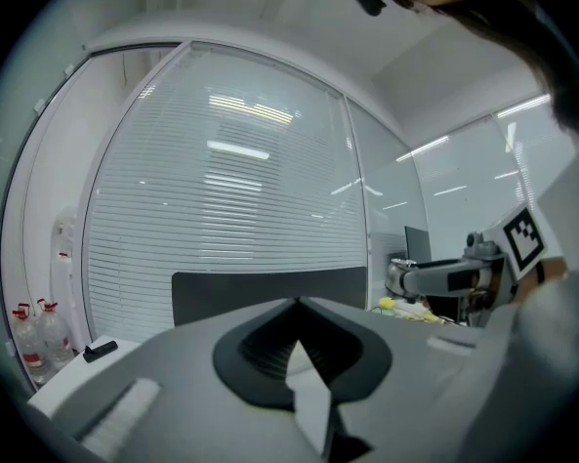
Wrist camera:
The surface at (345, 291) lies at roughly 58.7 centimetres from the camera.
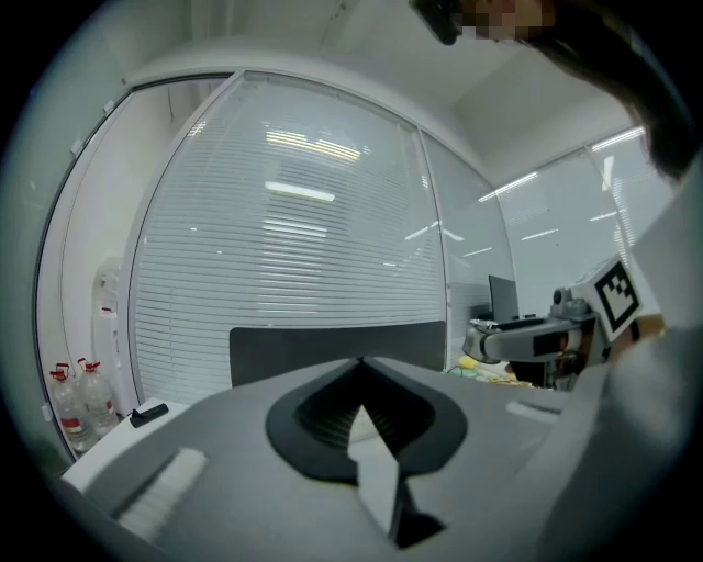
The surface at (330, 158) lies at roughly 58.3 centimetres from the camera.
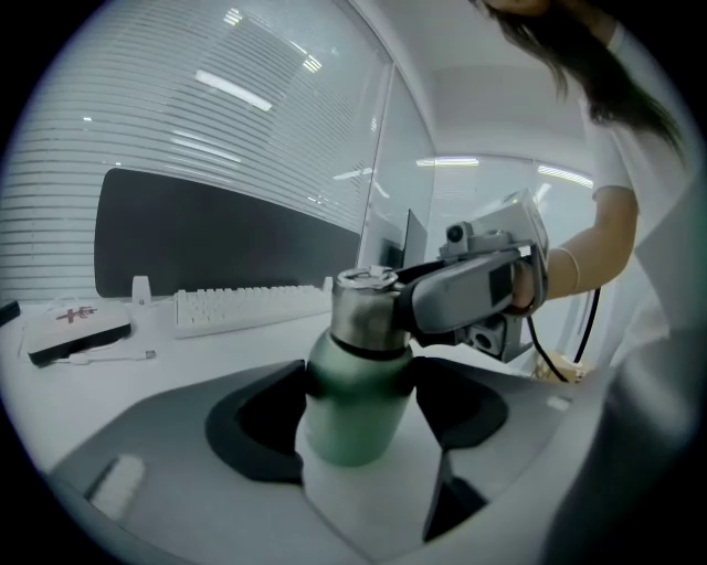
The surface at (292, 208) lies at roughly 44.8 centimetres from the camera.
